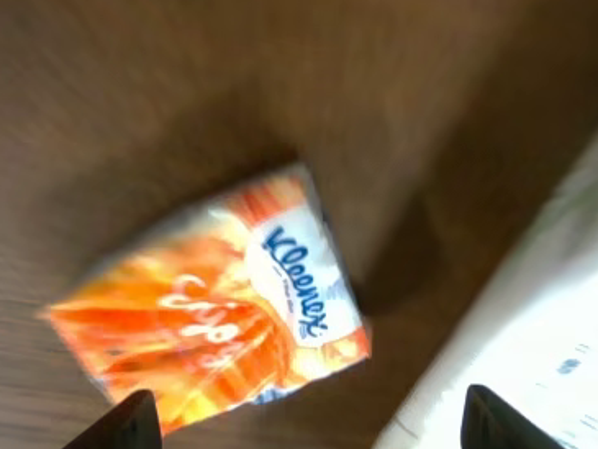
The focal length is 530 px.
* **camera depth of point (x=389, y=58):** 0.147 meters
* **depth to point (x=389, y=172):** 0.156 meters
* **depth reading for point (x=86, y=5):** 0.141 meters
* **point (x=71, y=258) farther than point (x=566, y=226) by:** 0.031 meters
* **point (x=169, y=249) distance to camera:** 0.133 meters
* **distance camera to point (x=544, y=33):** 0.146 meters
* **Euclidean distance point (x=86, y=5) to point (x=169, y=249):** 0.069 meters
